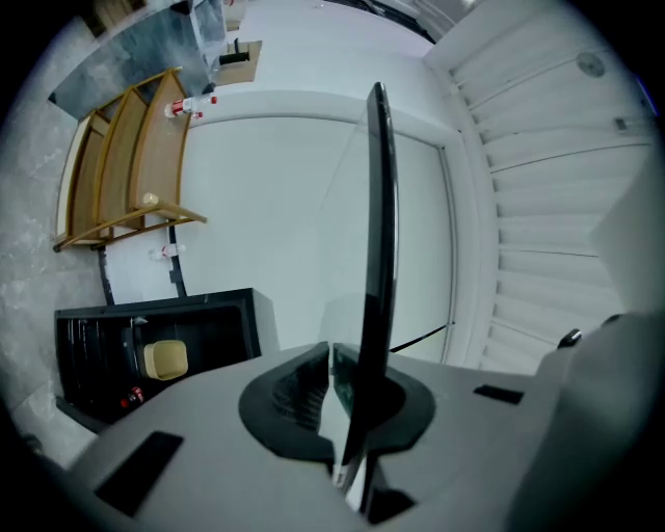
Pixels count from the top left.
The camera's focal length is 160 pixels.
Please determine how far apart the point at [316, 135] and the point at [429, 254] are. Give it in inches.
Straight line: 50.0 inches.
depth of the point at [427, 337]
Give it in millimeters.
It's roughly 1312 millimeters from the lens.
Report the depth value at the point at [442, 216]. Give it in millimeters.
Approximately 1244 millimeters.
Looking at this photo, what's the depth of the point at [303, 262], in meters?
The point at [303, 262] sits about 0.933 meters away.
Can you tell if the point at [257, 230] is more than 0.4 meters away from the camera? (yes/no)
Yes.
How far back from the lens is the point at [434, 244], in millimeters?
I'd estimate 1237 millimeters.
